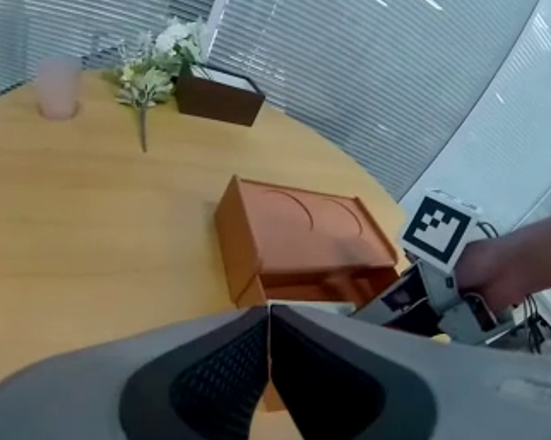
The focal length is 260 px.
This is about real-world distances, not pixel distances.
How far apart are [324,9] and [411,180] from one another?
915 millimetres

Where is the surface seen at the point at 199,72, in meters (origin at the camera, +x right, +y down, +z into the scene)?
(-0.187, -0.352, 0.546)

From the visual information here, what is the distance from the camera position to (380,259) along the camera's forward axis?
0.37m

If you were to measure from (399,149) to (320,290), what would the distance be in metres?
0.99

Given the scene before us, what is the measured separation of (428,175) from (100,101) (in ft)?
4.55

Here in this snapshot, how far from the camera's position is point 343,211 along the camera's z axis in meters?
0.42

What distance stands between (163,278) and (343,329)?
252 millimetres

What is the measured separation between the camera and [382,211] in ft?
2.23

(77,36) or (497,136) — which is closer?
(77,36)

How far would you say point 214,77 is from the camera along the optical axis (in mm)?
579

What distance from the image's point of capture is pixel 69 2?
0.59 meters

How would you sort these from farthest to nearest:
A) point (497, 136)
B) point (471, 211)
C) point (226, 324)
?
point (497, 136) → point (471, 211) → point (226, 324)

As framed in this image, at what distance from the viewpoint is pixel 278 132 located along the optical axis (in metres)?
0.73

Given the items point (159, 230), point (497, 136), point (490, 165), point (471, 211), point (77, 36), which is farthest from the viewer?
point (490, 165)

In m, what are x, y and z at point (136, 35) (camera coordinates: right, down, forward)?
(-0.503, -0.639, 0.703)

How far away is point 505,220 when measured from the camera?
1458 mm

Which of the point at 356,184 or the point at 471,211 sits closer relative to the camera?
the point at 471,211

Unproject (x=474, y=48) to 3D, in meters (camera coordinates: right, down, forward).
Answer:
(0.839, -0.681, 0.762)

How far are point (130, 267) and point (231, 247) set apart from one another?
0.401 feet

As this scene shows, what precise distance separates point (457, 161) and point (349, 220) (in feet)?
3.70

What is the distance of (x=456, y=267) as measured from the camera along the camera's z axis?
0.24 m

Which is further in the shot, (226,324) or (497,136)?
(497,136)

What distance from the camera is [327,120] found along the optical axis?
3.241 ft
